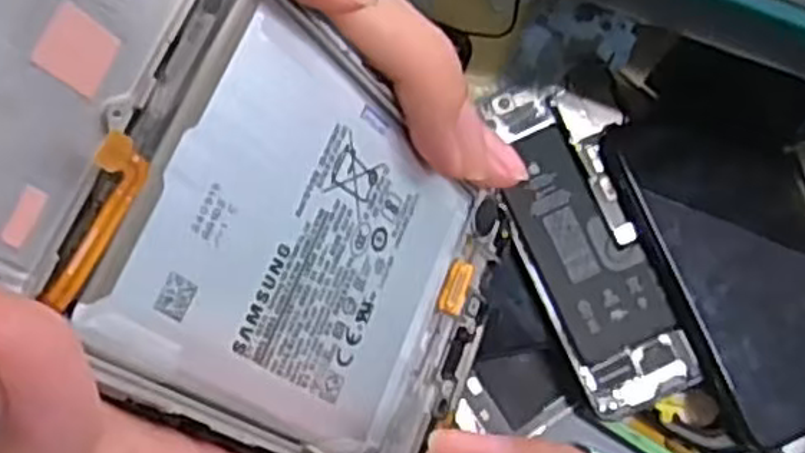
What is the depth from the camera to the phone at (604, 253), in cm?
40.9
